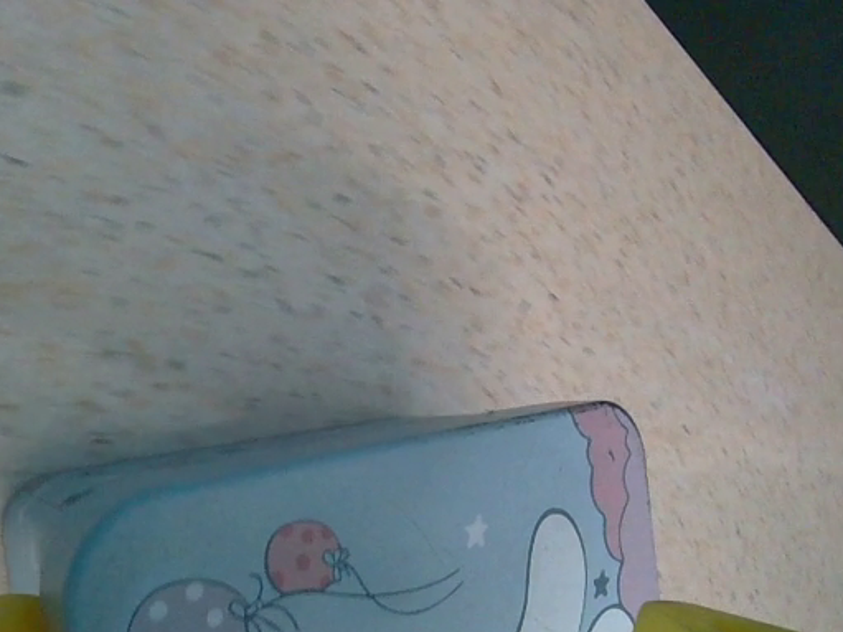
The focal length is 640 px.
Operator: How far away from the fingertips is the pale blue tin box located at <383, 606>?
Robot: 0.013 m
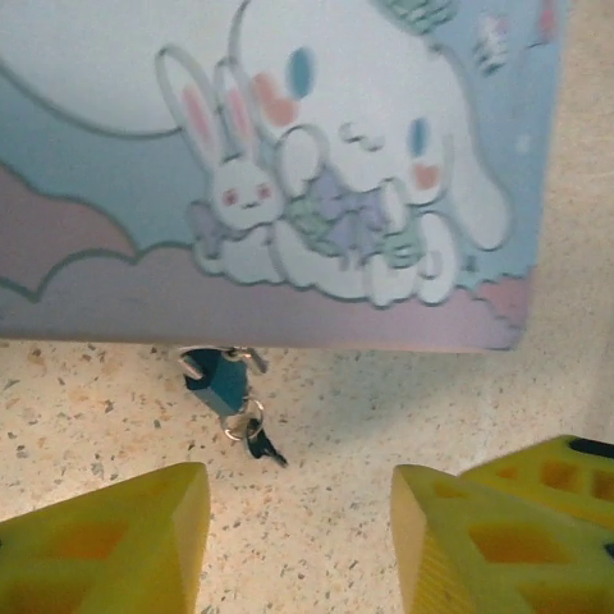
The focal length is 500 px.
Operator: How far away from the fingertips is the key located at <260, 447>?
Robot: 0.088 m
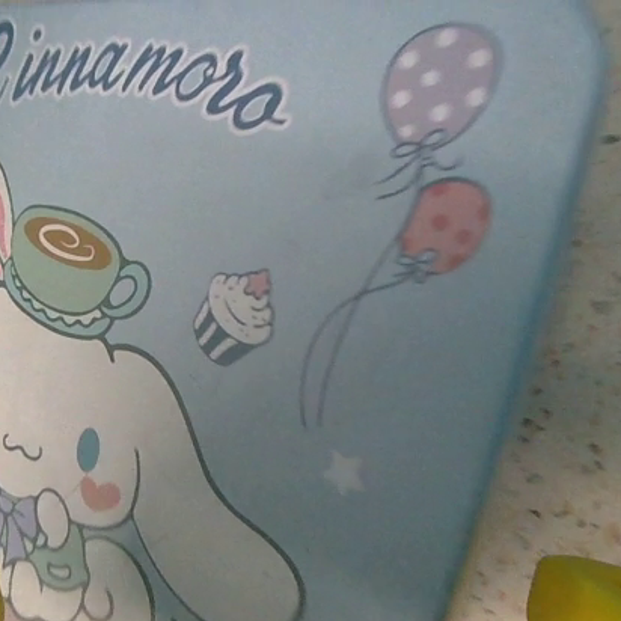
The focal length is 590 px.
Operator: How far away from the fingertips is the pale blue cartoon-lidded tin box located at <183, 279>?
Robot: 0.052 m
